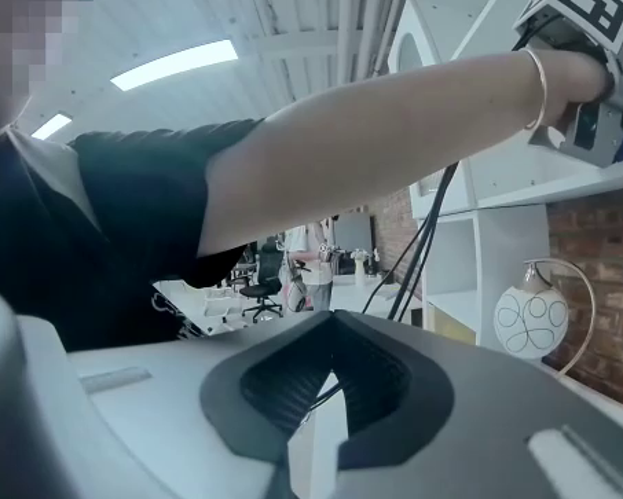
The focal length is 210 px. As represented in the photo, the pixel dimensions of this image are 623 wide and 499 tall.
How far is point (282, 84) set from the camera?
183.3cm

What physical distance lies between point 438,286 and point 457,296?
0.224 ft

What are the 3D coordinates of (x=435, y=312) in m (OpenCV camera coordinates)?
(0.367, 0.204, 0.565)

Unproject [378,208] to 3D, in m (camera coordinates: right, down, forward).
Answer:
(0.774, -0.465, 2.271)

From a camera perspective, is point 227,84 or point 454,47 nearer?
point 454,47

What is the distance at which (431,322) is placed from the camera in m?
0.585

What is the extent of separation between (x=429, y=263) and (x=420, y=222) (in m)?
0.135

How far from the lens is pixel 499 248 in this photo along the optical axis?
0.325 m

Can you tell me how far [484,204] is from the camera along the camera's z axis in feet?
0.994

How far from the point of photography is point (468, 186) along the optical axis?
32.4 centimetres

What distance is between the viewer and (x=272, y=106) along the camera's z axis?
2.245 meters

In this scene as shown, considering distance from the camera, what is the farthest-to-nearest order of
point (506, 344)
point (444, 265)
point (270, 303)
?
point (270, 303), point (444, 265), point (506, 344)

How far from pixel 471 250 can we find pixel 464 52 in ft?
1.889

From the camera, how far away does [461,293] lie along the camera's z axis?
22.11 inches

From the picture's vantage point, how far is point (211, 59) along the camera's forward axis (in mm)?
1078

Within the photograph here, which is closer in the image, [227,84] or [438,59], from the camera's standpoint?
[438,59]

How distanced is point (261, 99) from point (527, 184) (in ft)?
8.793

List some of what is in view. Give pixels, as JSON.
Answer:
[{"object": "white patterned globe lamp", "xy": [532, 319]}]
